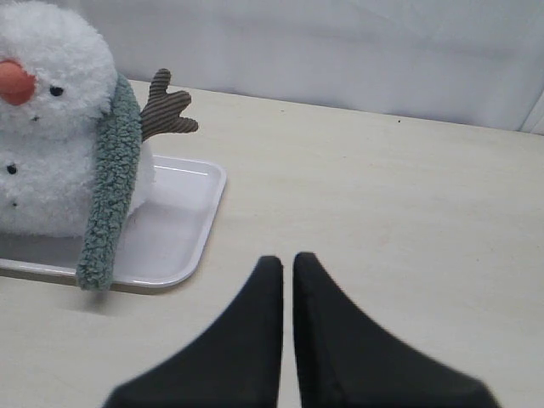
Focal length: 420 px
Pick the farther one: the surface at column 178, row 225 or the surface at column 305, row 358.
surface at column 178, row 225

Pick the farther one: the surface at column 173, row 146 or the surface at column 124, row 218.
surface at column 173, row 146

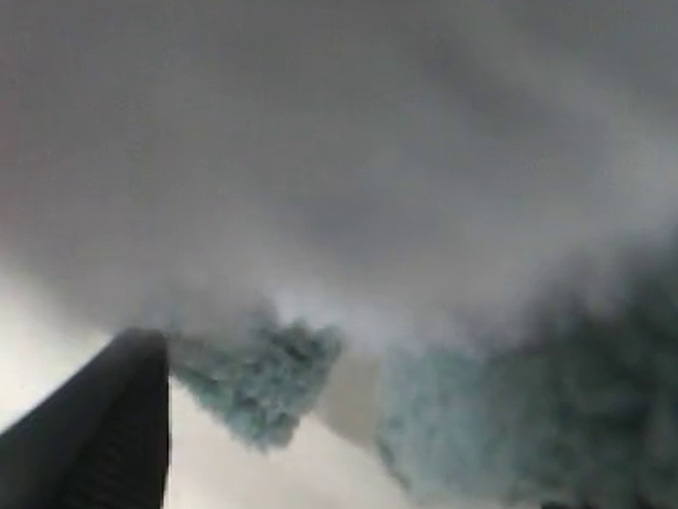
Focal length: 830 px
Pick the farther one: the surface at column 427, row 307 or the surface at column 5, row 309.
surface at column 5, row 309

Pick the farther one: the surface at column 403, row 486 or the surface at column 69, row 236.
surface at column 69, row 236

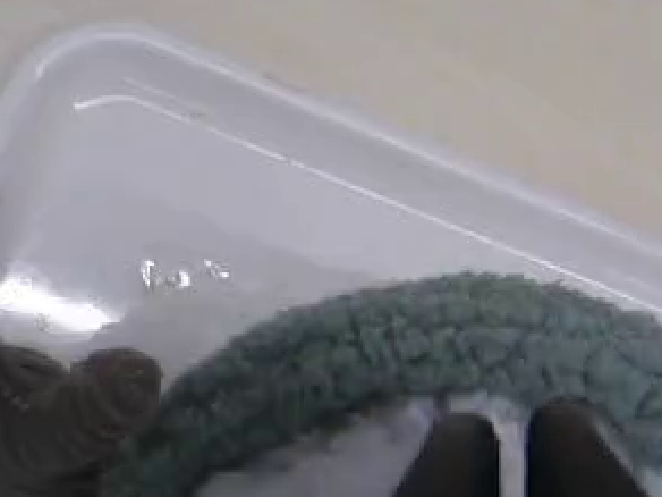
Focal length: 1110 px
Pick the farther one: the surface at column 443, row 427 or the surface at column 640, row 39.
surface at column 640, row 39

